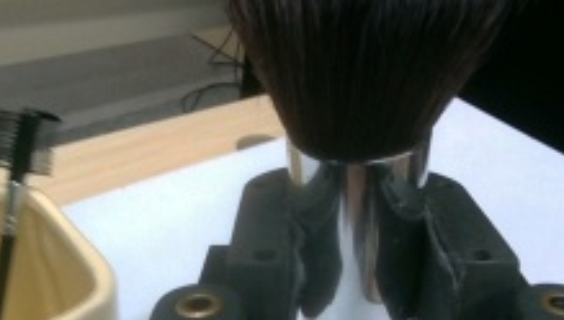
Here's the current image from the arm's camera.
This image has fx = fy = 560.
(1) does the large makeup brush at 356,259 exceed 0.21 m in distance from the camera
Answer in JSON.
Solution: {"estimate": false}
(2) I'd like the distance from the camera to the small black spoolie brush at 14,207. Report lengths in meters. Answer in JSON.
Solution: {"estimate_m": 0.218}
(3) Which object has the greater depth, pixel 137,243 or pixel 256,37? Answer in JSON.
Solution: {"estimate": "pixel 137,243"}
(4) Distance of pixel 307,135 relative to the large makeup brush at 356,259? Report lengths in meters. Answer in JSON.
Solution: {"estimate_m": 0.021}
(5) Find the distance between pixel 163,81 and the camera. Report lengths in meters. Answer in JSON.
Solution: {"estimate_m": 1.999}
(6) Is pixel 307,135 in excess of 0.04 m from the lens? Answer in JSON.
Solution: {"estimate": true}
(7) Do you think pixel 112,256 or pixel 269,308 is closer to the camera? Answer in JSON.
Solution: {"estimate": "pixel 269,308"}
